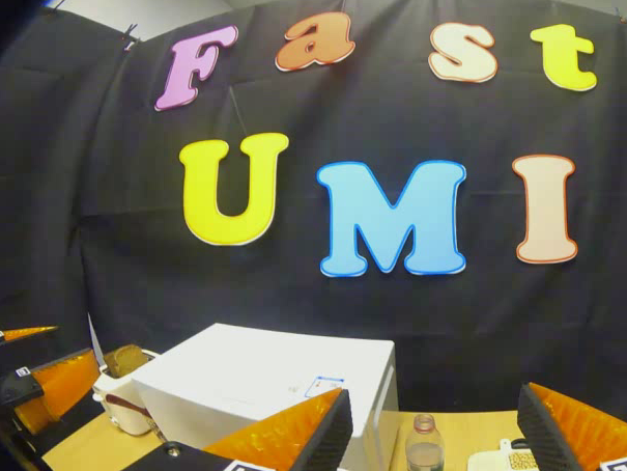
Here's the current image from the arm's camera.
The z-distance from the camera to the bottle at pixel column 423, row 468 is 0.375 m.
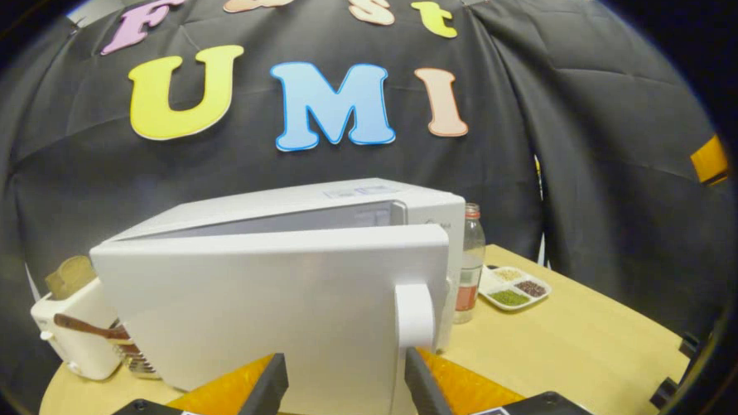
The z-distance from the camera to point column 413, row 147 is 0.821 m.
